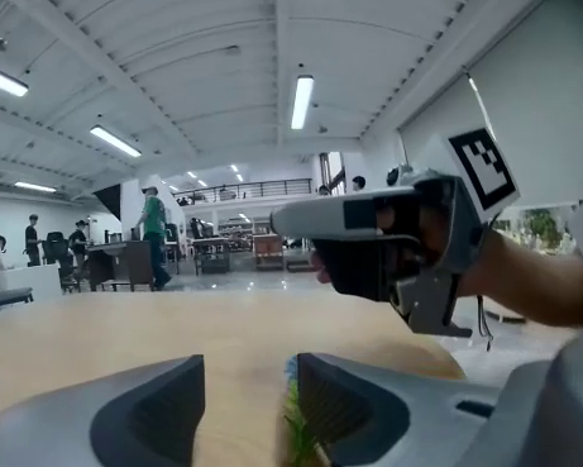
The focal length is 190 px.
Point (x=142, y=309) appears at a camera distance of 0.325 meters.
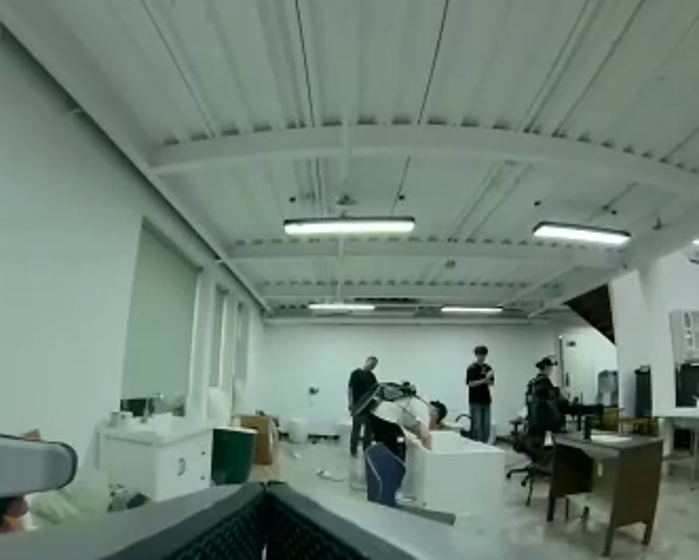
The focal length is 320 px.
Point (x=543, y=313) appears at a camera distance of 5.573 meters.
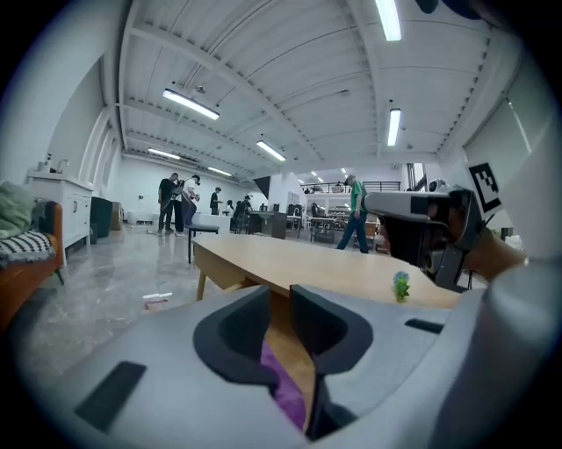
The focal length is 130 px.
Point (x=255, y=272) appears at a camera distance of 0.275 meters.
